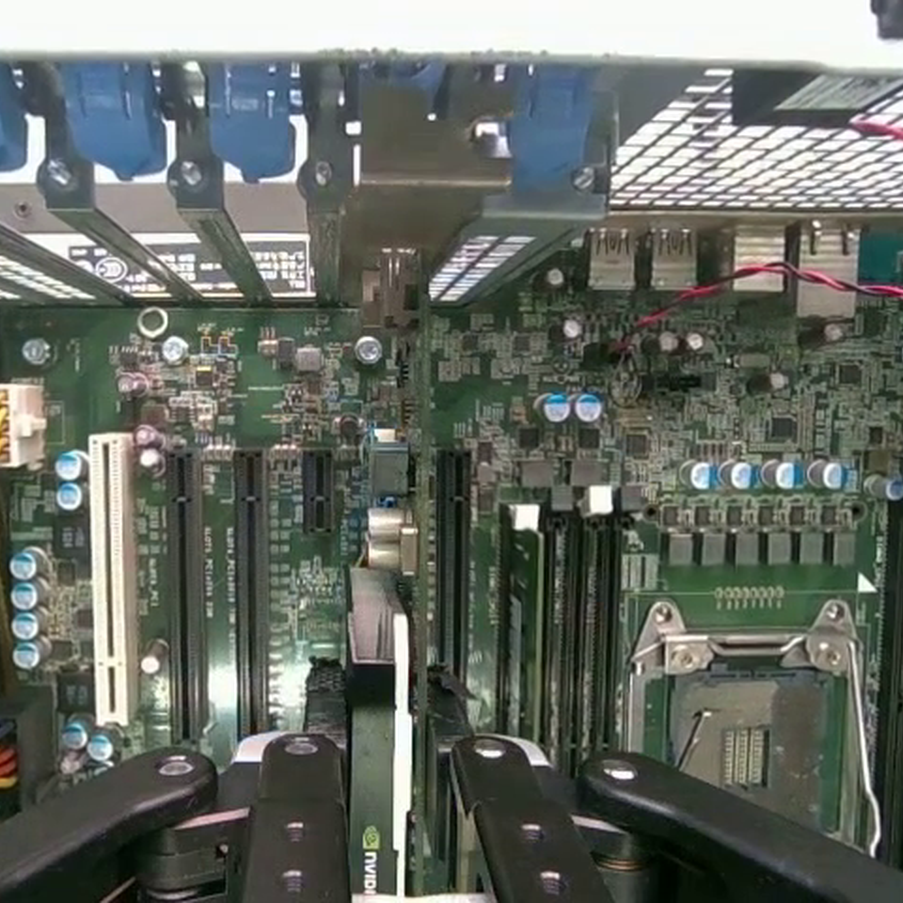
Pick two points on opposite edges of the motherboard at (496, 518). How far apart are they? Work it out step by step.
Physical size ≈ 27.4 cm
Opposite edges: (13, 477), (885, 552)
Apparent size = √((885 - 13)² + (552 - 477)²) = 875 px
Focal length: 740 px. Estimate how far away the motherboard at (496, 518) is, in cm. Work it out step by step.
Depth = focal length × physical size / apparent size = 740 × 27.4 / 875 = 23.2 cm
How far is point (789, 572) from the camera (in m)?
0.233
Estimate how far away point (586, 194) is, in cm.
11.6
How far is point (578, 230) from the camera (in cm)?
12.8
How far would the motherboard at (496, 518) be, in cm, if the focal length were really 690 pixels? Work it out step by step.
Depth = focal length × physical size / apparent size = 690 × 27.4 / 875 = 21.6 cm
